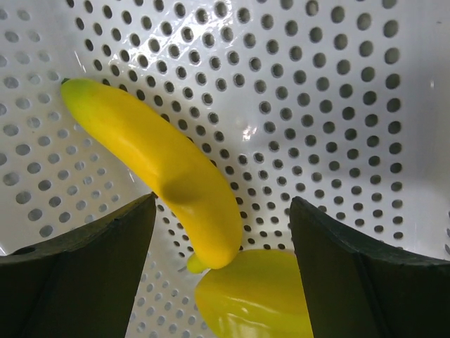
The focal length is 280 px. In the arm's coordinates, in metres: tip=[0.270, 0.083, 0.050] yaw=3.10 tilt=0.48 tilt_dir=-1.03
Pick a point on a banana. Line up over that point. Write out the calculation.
Banana: at (130, 129)
Going straight down, the gripper lands at: (227, 189)
Offset right in the picture ≈ -0.050 m
Offset up in the picture ≈ 0.036 m
Picture right, in the arm's axes = (cos(yaw), sin(yaw)) = (cos(3.10), sin(3.10)) = (-0.999, 0.042)
Picture up, in the arm's axes = (-sin(yaw), cos(yaw)) = (-0.042, -0.999)
Move = offset right × picture right + offset up × picture up = -0.050 × (-0.999, 0.042) + 0.036 × (-0.042, -0.999) = (0.048, -0.038) m
Goal = tip + move = (0.270, 0.083) + (0.048, -0.038) = (0.318, 0.045) m
Distance to move = √(0.048² + (-0.038)²) = 0.061 m
Lined up already (within 0.02 m)? 0.061 ≥ 0.02, so no
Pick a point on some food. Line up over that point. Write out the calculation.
Food: at (252, 298)
Going straight down, the gripper lands at: (227, 189)
Offset right in the picture ≈ 0.020 m
Offset up in the picture ≈ -0.066 m
Picture right, in the arm's axes = (cos(yaw), sin(yaw)) = (cos(3.10), sin(3.10)) = (-0.999, 0.042)
Picture up, in the arm's axes = (-sin(yaw), cos(yaw)) = (-0.042, -0.999)
Move = offset right × picture right + offset up × picture up = 0.020 × (-0.999, 0.042) + (-0.066) × (-0.042, -0.999) = (-0.017, 0.067) m
Goal = tip + move = (0.270, 0.083) + (-0.017, 0.067) = (0.253, 0.150) m
Distance to move = √((-0.017)² + 0.067²) = 0.069 m
Lined up already (within 0.02 m)? 0.069 ≥ 0.02, so no
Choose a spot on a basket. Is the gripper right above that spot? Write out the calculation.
Basket: at (314, 100)
Going straight down, the gripper lands at: (227, 189)
Offset right in the picture ≈ 0.042 m
Offset up in the picture ≈ 0.049 m
Picture right, in the arm's axes = (cos(yaw), sin(yaw)) = (cos(3.10), sin(3.10)) = (-0.999, 0.042)
Picture up, in the arm's axes = (-sin(yaw), cos(yaw)) = (-0.042, -0.999)
Move = offset right × picture right + offset up × picture up = 0.042 × (-0.999, 0.042) + 0.049 × (-0.042, -0.999) = (-0.044, -0.047) m
Goal = tip + move = (0.270, 0.083) + (-0.044, -0.047) = (0.226, 0.036) m
Distance to move = √((-0.044)² + (-0.047)²) = 0.064 m
Lined up (within 0.02 m)? 0.064 ≥ 0.02, so no
